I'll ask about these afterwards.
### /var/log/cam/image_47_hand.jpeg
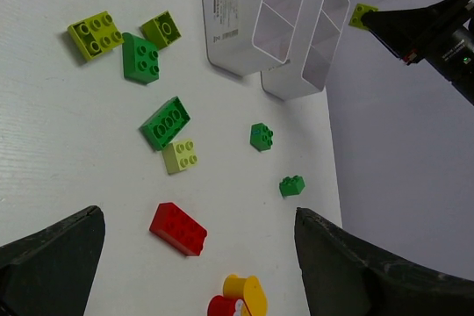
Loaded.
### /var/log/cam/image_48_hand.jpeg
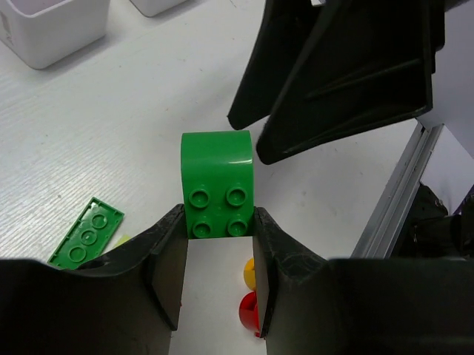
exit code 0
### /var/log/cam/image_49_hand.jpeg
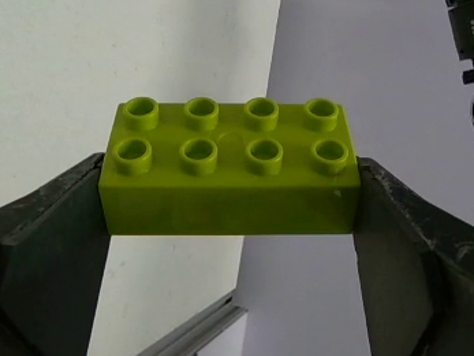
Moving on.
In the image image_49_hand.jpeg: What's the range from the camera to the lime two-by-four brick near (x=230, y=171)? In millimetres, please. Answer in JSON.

{"estimate_mm": 127}

